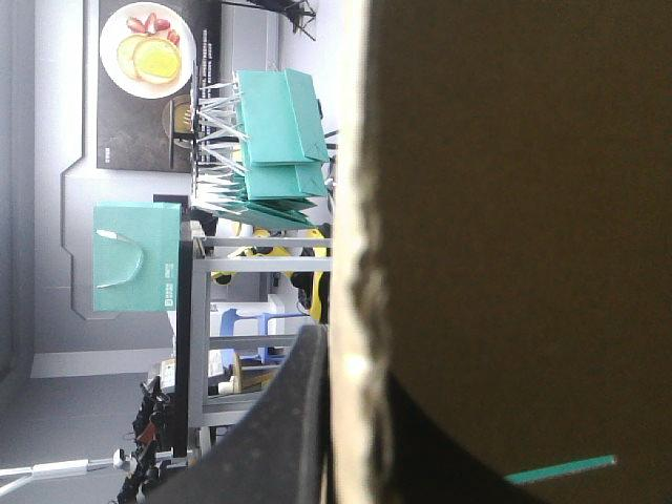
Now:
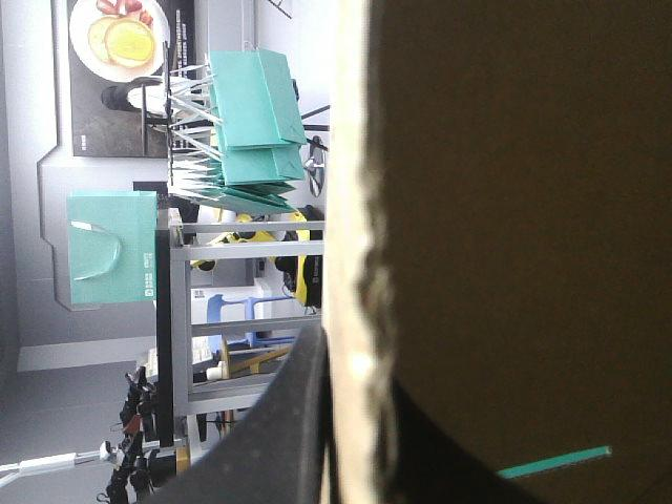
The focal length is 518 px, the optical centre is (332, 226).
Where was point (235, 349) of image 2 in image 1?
[247, 364]
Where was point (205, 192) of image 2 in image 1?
[228, 206]
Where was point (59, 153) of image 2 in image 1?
[83, 165]
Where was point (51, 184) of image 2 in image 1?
[74, 194]
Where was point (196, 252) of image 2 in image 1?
[215, 264]
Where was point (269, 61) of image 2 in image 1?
[295, 81]
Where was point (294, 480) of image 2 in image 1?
on the gripper
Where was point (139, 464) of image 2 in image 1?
[151, 474]
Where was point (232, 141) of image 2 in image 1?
[257, 157]
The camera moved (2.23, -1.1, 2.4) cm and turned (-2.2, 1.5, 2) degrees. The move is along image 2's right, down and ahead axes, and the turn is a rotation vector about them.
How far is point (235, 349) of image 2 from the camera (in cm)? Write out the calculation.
In image 1: (247, 364)
Lens distortion: small
Without the rotation = (247, 364) rotated by (2.2, -1.5, -2) degrees = (238, 347)
Shift in x = 238 - 235 = 3 px, too small to triangulate
Estimated depth ~ 364.4 cm
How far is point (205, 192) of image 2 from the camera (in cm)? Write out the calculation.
In image 1: (228, 206)
Lens distortion: small
Without the rotation = (228, 206) rotated by (2.2, -1.5, -2) degrees = (213, 190)
Shift in x = 213 - 205 = 8 px, too small to triangulate
Estimated depth ~ 206.6 cm
